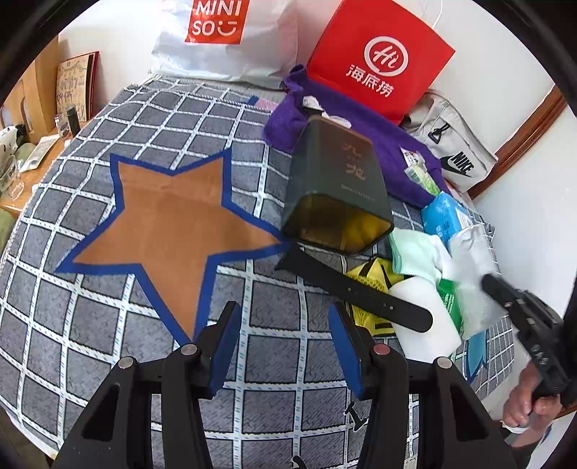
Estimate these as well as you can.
Need depth of point x=264, y=293 from the camera. (Unit: mm) Roughly is fine. Reply in plain English.
Answer:
It's 157 mm away.
Need depth of point x=215, y=218 from the camera. (Unit: mm) Roughly is fine. Reply in plain English.
Answer:
It's 170 mm away.
Need depth of point x=131, y=153 from the camera. (Unit: mm) Roughly is fine. Reply in plain English.
Answer:
It's 164 mm away.
Need depth of point x=436, y=208 from the camera. (Unit: mm) Roughly is fine. Reply in plain English.
Answer:
It's 262 mm away.
Need depth of point x=201, y=106 from the camera. (Unit: mm) Roughly is fine. Reply in plain English.
Answer:
It's 229 mm away.
Need depth of point x=445, y=298 from the camera. (Unit: mm) Roughly is fine. Reply in plain English.
Answer:
It's 170 mm away.
I need to know if point x=181, y=244 is closer than 80 mm to the camera. (yes/no)
Answer:
No.
Based on this photo, what's the distance between point x=264, y=293 and point x=131, y=153 in mm? Roughly is fine. Reply in plain English.
Answer:
About 185 mm.
